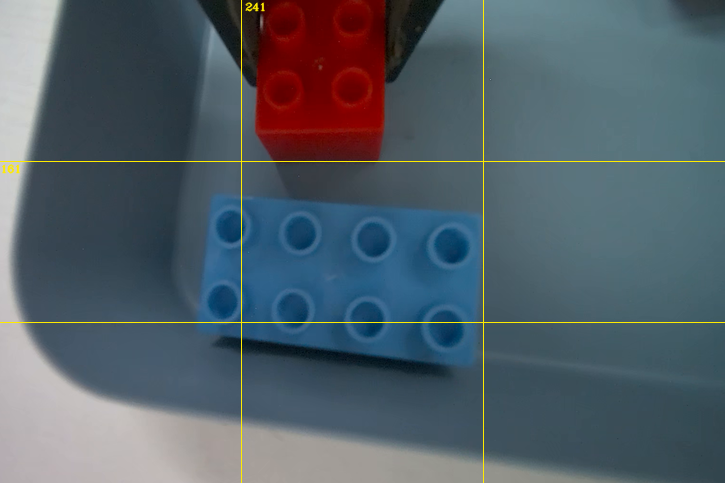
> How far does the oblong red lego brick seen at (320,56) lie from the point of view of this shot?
8.0 cm
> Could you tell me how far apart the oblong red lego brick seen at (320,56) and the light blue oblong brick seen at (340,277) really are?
5.1 cm
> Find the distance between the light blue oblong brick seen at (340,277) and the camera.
7.2 cm
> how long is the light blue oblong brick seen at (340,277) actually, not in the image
6.2 cm
